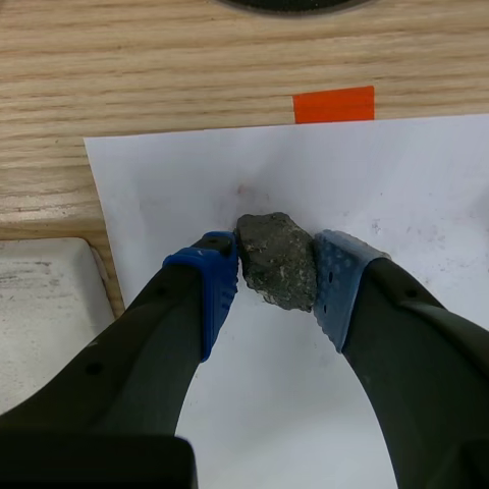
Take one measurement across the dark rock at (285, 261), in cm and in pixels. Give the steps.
True size ≈ 2.2 cm
Endpoints: (242, 266), (313, 258)
Size in pixels = √((313 − 242)² + (266 − 258)²) = 71 px
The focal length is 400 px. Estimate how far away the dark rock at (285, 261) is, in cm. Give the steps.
Distance from the camera = focal length × true size / size in pixels = 400 × 2.2 / 71 = 12.4 cm
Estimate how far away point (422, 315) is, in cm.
8.8
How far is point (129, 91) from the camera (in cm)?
10.3
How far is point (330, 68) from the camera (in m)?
0.097
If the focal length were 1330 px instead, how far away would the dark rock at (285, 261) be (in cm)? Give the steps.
Distance from the camera = focal length × true size / size in pixels = 1330 × 2.2 / 71 = 41.2 cm
